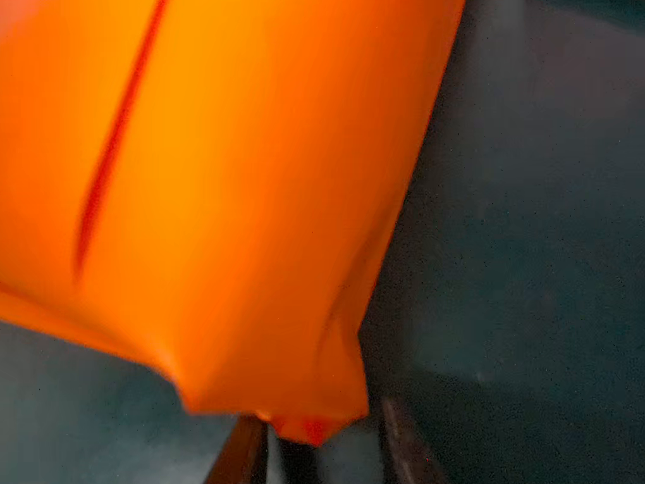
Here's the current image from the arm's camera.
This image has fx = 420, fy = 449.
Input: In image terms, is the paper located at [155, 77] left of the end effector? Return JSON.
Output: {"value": true}
